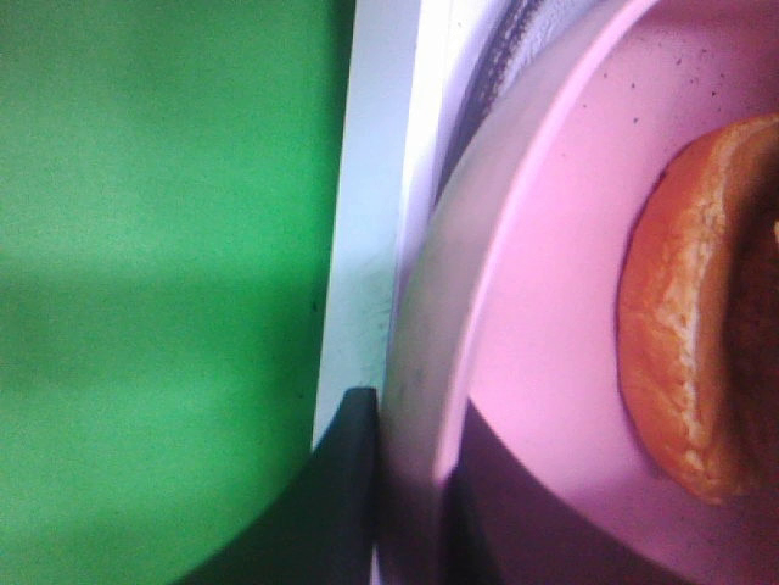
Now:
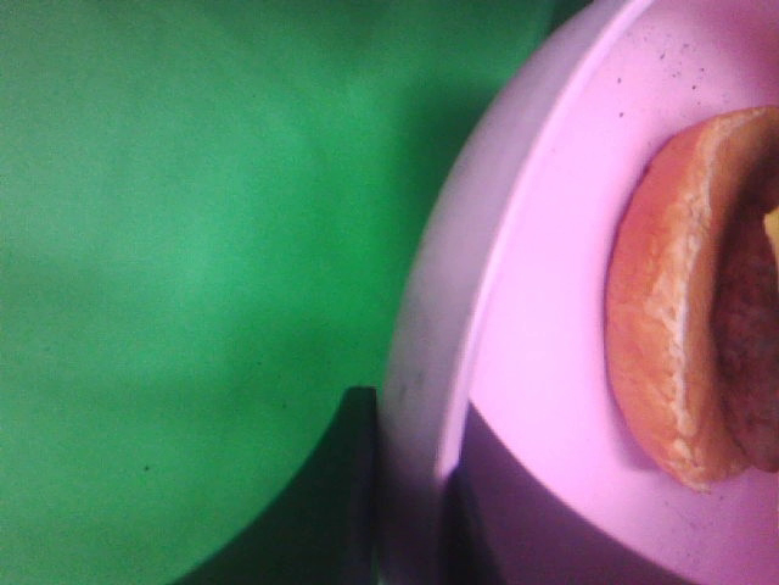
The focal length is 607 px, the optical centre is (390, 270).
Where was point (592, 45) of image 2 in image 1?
moved
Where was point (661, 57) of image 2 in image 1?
moved
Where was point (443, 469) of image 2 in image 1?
moved
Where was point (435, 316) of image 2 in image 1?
moved
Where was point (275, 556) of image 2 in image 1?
on the gripper
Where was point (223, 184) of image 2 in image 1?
out of view
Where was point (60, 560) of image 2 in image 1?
out of view
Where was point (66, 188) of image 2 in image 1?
out of view
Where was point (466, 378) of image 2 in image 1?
moved
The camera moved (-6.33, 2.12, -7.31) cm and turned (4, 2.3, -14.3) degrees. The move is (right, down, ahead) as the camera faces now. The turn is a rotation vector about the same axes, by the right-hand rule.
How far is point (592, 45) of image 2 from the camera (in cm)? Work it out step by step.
In image 1: it moved, so can't triangulate
Estimated depth ≈ 8.8 cm
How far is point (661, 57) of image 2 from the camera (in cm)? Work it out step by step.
In image 1: it moved, so can't triangulate
Estimated depth ≈ 13.6 cm
